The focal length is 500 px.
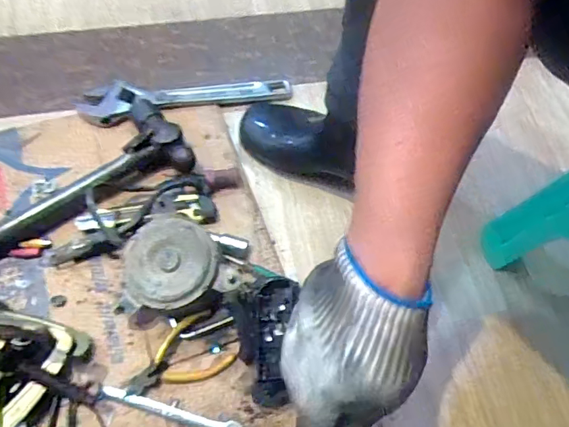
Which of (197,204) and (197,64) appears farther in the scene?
(197,64)

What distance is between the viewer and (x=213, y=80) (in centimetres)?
72.9

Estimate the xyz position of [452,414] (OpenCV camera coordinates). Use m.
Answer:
(0.191, 0.228, 0.565)

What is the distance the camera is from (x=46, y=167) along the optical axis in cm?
62.9

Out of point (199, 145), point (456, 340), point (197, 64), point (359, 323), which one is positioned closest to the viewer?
point (359, 323)

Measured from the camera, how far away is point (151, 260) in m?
0.519

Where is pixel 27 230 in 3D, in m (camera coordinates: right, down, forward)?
(-0.292, 0.019, 0.565)

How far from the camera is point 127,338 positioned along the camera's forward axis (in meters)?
0.545

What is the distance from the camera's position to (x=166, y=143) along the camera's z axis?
2.016 feet

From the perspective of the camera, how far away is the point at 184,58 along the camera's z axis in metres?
0.738

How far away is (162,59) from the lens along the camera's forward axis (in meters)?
0.737

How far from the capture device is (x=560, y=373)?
58.7 cm

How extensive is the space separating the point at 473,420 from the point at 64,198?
52.8cm

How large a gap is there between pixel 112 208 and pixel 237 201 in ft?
0.494

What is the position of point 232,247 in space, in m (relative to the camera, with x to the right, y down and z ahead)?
(-0.062, 0.041, 0.594)

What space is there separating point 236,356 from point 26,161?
1.194ft

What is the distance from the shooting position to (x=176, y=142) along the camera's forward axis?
619mm

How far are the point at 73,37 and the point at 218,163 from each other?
299 mm

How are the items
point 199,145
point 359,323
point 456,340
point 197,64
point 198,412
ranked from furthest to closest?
point 197,64 > point 199,145 > point 456,340 > point 198,412 > point 359,323

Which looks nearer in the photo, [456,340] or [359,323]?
[359,323]

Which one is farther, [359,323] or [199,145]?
[199,145]

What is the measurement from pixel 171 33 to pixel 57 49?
16.6 cm

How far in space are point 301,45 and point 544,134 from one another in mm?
384
